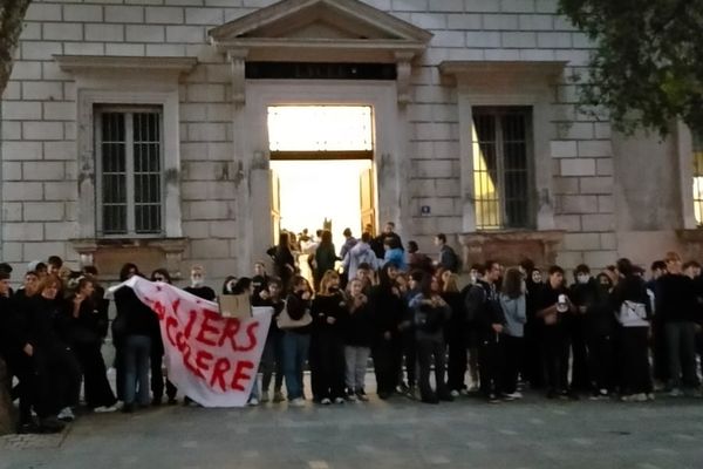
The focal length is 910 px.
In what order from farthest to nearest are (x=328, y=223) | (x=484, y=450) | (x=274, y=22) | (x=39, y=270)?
(x=328, y=223) → (x=274, y=22) → (x=39, y=270) → (x=484, y=450)

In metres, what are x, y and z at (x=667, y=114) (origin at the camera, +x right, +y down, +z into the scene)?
(5.09, -1.94, 14.63)

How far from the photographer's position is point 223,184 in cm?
1786

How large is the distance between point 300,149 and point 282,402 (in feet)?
24.5

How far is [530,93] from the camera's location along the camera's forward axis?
62.3 feet

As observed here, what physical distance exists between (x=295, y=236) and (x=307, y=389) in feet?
26.6

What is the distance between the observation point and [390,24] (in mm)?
18125

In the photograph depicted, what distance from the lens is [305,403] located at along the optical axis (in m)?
12.3

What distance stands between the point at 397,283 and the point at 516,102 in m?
7.12

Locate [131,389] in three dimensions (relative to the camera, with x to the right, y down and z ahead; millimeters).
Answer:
(-2893, 2045, 11953)

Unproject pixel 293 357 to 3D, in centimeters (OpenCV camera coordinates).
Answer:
(-80, 169, 1256)

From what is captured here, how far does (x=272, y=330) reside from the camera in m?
12.7

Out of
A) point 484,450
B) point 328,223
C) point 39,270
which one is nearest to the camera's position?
point 484,450

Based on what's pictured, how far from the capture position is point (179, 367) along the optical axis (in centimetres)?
1229

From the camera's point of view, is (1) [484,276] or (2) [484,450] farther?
(1) [484,276]

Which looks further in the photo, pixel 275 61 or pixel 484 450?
pixel 275 61

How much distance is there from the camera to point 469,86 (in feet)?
61.4

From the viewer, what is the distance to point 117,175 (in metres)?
17.9

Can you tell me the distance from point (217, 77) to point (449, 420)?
9.58m

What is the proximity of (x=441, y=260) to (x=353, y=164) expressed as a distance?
3.51 metres

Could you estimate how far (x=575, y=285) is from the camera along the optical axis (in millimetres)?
13258

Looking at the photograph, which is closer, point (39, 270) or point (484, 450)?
point (484, 450)

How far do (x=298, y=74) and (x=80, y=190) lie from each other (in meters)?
4.83
